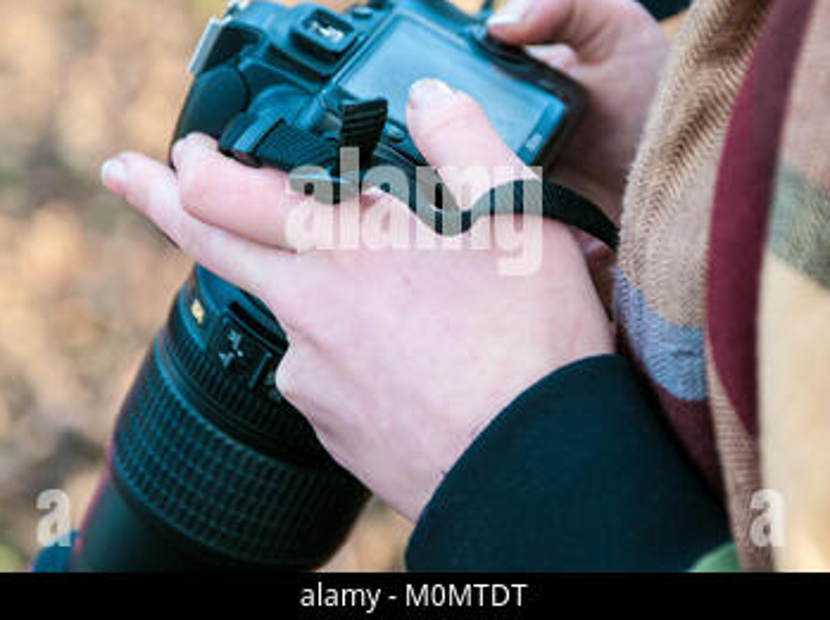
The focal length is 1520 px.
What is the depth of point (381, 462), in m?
0.428
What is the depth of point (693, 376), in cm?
39.6
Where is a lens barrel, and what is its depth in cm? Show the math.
Pixel: (215, 452)
Edge pixels: (212, 568), (217, 279)
Apparent size = √((217 - 212)² + (568 - 279)²) = 289 px
Actual size ≈ 9.7 cm
Depth = focal length · actual size / apparent size = 1520 · 9.7 / 289 = 51.0 cm
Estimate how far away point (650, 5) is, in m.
0.582
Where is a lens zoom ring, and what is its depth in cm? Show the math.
Pixel: (227, 483)
Edge pixels: (117, 424), (338, 542)
Apparent size = √((338 - 117)² + (542 - 424)²) = 251 px
Actual size ≈ 8.4 cm
Depth = focal length · actual size / apparent size = 1520 · 8.4 / 251 = 50.9 cm
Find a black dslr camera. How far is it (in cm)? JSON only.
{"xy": [227, 338], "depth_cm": 48.1}
